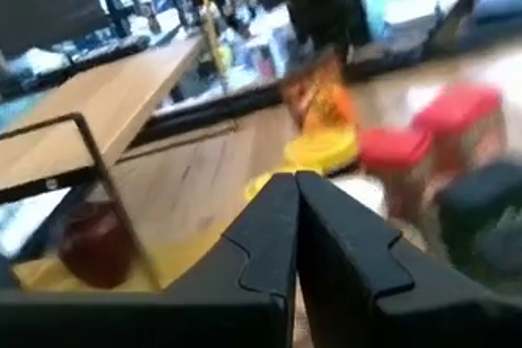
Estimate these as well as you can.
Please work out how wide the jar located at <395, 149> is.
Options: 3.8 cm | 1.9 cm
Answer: 3.8 cm
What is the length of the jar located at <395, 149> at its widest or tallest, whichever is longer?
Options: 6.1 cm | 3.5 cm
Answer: 6.1 cm
